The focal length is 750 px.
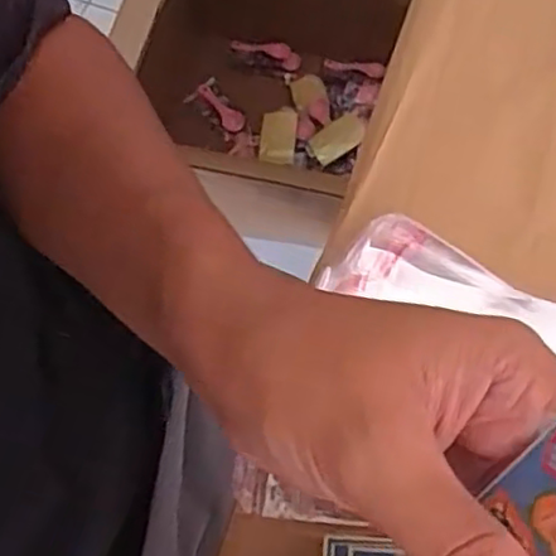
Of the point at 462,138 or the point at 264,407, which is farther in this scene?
the point at 462,138

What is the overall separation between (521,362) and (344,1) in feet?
3.634

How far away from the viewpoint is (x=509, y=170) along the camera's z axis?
334 millimetres

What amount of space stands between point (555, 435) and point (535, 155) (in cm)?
18.3

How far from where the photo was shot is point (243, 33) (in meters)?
1.370

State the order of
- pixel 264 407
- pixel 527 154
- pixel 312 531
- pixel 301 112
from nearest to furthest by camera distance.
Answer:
pixel 264 407
pixel 312 531
pixel 527 154
pixel 301 112

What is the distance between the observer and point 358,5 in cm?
118.7

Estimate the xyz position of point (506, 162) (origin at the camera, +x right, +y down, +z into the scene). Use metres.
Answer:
(0.106, -0.054, 0.335)

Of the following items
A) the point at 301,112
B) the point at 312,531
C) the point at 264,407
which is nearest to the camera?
the point at 264,407

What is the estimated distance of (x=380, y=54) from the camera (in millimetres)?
1274

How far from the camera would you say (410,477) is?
0.597ft

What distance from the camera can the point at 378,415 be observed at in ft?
0.618

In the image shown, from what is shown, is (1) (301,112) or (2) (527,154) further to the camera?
(1) (301,112)

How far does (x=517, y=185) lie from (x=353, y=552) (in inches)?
6.82

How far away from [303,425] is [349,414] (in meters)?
0.014

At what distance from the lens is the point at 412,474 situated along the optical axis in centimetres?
18.3

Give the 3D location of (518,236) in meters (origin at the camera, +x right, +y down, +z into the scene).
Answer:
(0.110, -0.019, 0.330)

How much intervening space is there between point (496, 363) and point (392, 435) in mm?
35

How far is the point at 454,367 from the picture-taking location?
19.8cm

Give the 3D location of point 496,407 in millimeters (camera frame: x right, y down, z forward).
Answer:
(59, 35, 197)

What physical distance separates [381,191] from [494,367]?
0.157 m

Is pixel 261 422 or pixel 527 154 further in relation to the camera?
pixel 527 154

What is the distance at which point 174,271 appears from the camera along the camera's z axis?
9.88 inches
